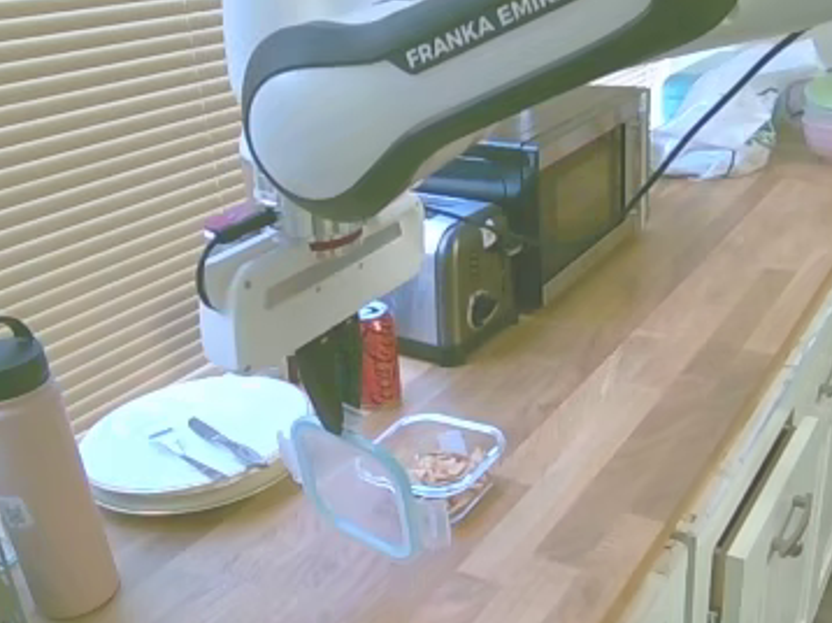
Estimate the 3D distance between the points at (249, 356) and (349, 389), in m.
0.12
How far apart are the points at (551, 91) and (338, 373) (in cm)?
33.4
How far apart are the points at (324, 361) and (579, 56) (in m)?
0.34
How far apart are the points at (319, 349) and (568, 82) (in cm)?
31.9
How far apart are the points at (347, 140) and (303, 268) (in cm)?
18.8
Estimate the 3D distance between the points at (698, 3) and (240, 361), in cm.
35.2
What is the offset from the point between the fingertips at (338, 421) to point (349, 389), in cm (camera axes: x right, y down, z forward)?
1.2, -2.6, -1.8
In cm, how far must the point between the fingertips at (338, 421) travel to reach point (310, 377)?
5.1
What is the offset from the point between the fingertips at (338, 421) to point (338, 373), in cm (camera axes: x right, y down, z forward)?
0.6, -3.8, -3.6
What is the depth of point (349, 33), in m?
0.42
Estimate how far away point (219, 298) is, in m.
0.57
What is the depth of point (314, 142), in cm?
43.8
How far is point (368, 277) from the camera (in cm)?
66.6
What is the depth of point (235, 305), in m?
0.56
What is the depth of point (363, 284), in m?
0.66
